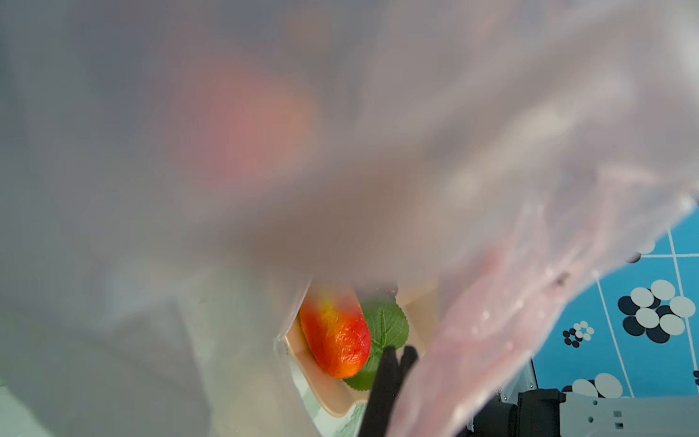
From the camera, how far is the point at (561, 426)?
0.368 meters
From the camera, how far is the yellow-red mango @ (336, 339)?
0.240 meters
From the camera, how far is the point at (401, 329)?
0.291 meters
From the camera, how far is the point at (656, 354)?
0.550 meters
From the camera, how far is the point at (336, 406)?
0.240 meters
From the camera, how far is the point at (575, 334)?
0.641 meters
